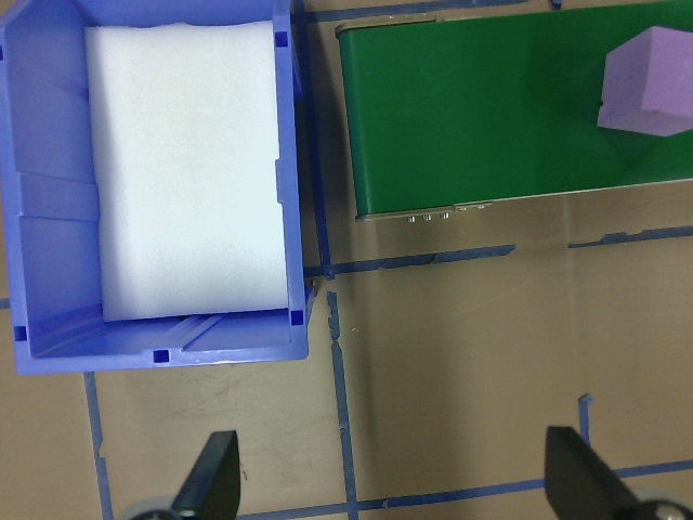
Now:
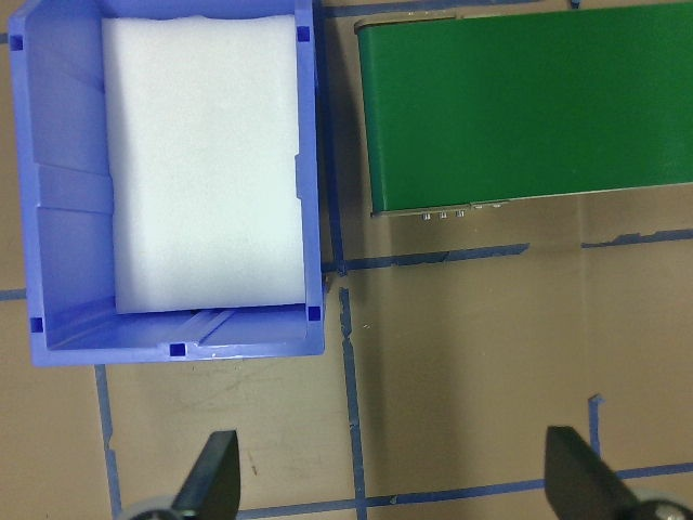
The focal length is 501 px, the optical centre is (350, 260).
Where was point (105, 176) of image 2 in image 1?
[90, 183]
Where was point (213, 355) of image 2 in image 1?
[198, 361]
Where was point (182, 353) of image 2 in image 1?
[166, 360]
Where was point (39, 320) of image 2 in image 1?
[23, 328]
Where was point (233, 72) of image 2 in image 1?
[216, 78]
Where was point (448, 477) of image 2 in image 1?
[440, 479]
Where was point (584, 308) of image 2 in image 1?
[572, 307]
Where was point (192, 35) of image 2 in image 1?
[175, 42]
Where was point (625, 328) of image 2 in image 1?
[613, 327]
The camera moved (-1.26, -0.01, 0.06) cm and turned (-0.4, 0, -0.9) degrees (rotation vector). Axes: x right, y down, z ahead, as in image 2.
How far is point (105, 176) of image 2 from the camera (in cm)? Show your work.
Match in image 1: (90, 183)
Lens distortion: small
With the camera's turn undone = (90, 183) rotated by (0.4, 0, 0.9) degrees = (91, 175)
Parallax in x = 91 - 105 = -14 px
Pixels from centre = 91 - 350 = -259 px
Depth = (focal length * move right - pixels from centre * move ahead) / parallax = (501 * (-1.26) - (-259) * 0.06) / (-14) = (-631.26 - (-15.54)) / (-14) = -615.72 / (-14) = 44.0 cm
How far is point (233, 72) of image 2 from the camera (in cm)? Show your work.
Match in image 1: (216, 78)
Lens distortion: small
With the camera's turn undone = (216, 78) rotated by (0.4, 0, 0.9) degrees = (219, 72)
Parallax in x = 219 - 233 = -14 px
Pixels from centre = 219 - 350 = -131 px
Depth = (focal length * move right - pixels from centre * move ahead) / parallax = (501 * (-1.26) - (-131) * 0.06) / (-14) = (-631.26 - (-7.86)) / (-14) = -623.4 / (-14) = 44.5 cm
